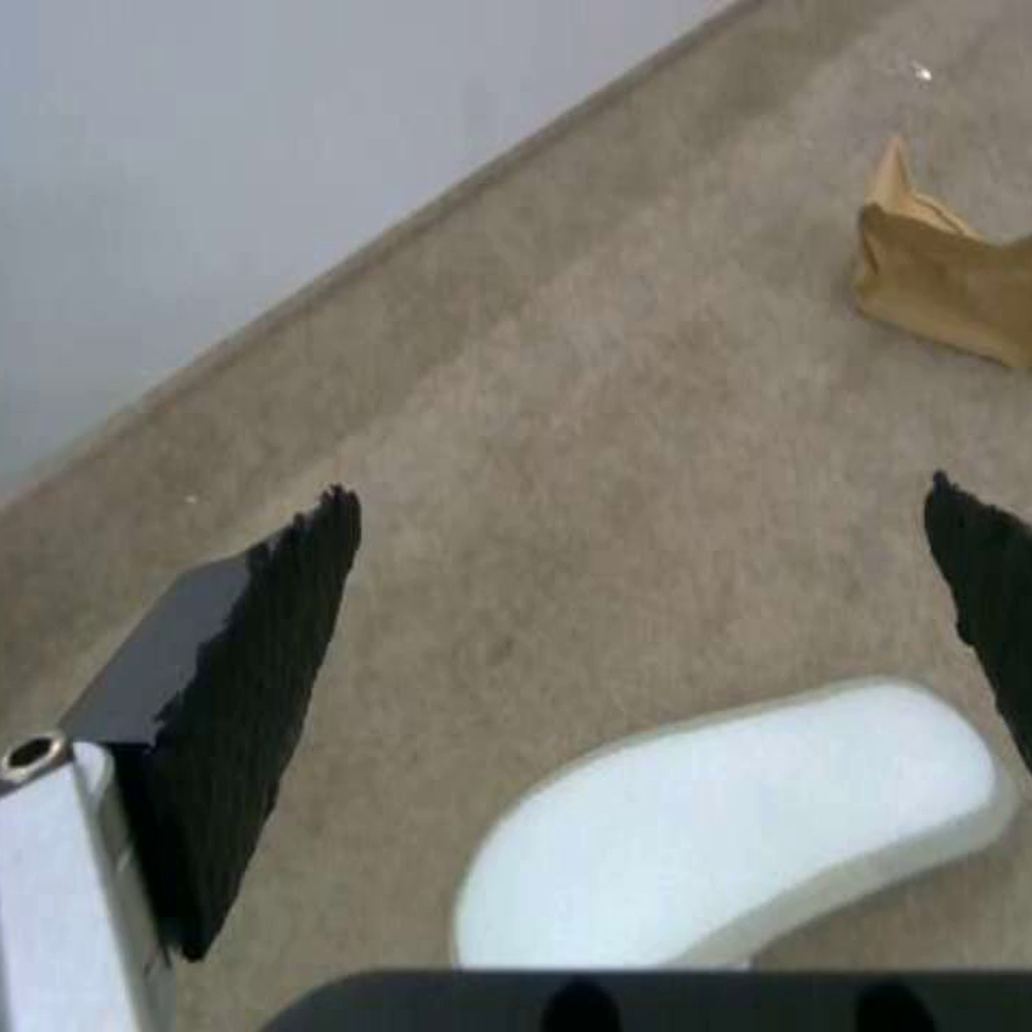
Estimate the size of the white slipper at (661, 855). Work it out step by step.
Real size ≈ 25.8 cm
Edges: (454, 911), (999, 766)
Size in the image = √((999 - 454)² + (911 - 766)²) = 564 px
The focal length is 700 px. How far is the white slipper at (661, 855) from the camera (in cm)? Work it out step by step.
Depth = focal length × real size / size in the image = 700 × 25.8 / 564 = 32.0 cm
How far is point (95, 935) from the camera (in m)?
0.058
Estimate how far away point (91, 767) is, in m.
0.070
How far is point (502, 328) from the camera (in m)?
0.569
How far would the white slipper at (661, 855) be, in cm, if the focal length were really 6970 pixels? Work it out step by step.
Depth = focal length × real size / size in the image = 6970 × 25.8 / 564 = 318.8 cm
